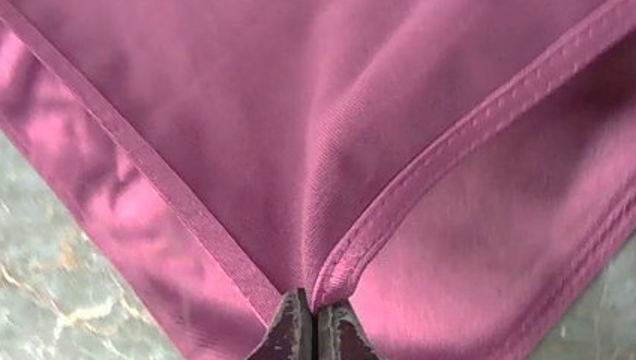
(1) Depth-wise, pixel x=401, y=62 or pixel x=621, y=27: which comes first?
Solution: pixel x=621, y=27
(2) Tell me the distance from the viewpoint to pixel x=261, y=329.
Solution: about 22.6 cm
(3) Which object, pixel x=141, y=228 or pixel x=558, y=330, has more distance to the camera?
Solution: pixel x=141, y=228
